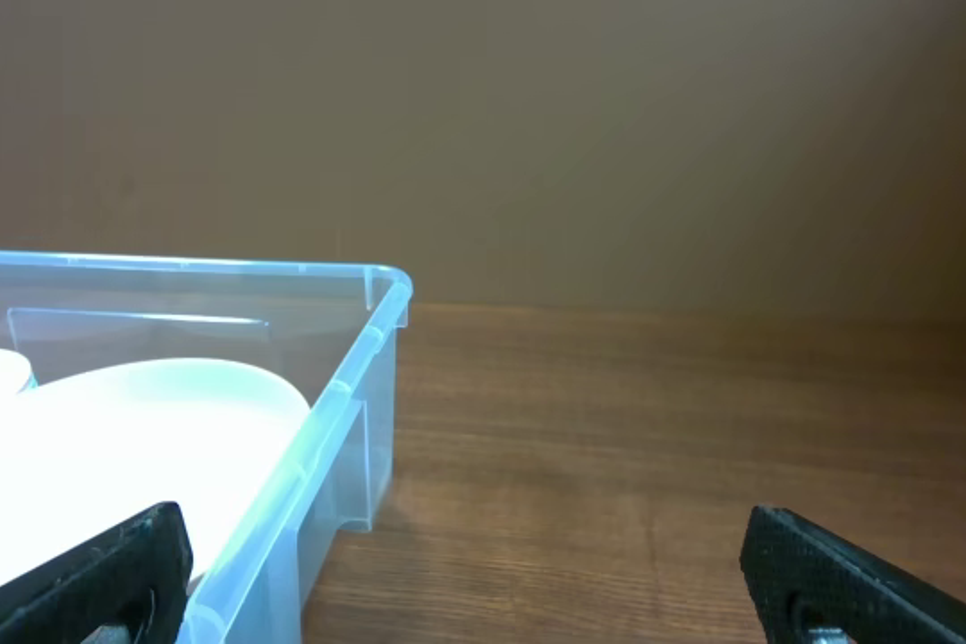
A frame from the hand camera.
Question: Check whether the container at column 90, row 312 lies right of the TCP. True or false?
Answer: false

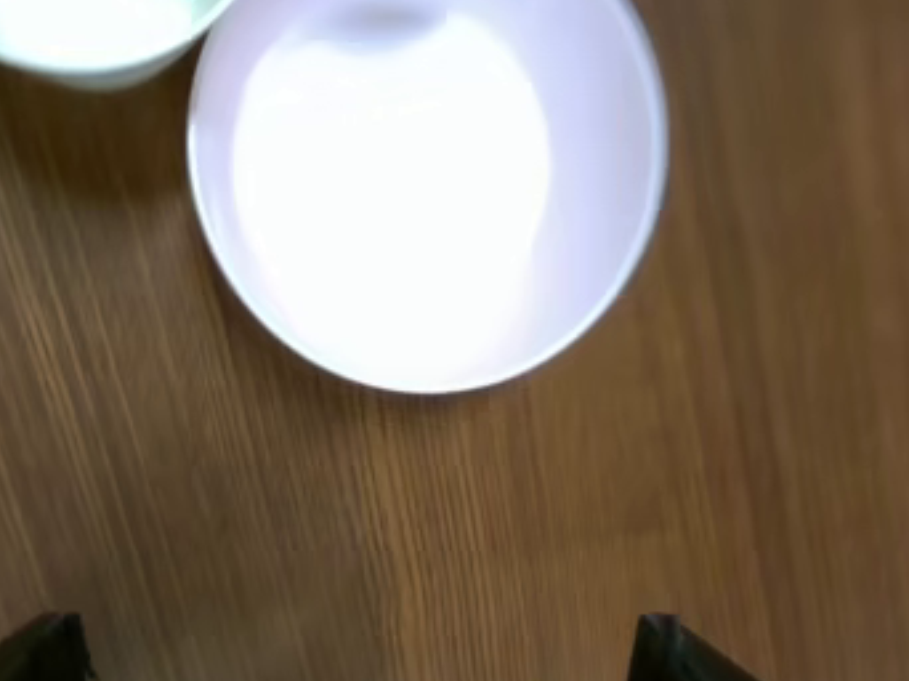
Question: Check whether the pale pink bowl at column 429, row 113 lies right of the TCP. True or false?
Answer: true

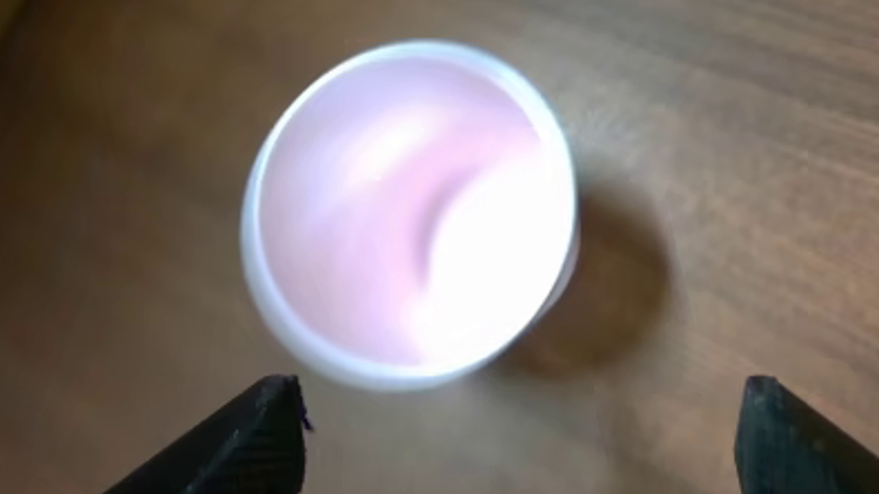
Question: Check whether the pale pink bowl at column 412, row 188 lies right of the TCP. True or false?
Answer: false

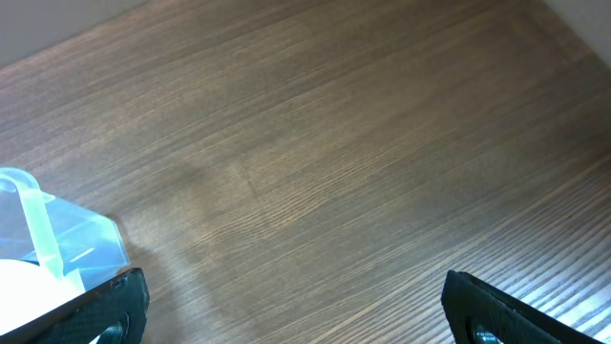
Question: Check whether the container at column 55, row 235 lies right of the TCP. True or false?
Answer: false

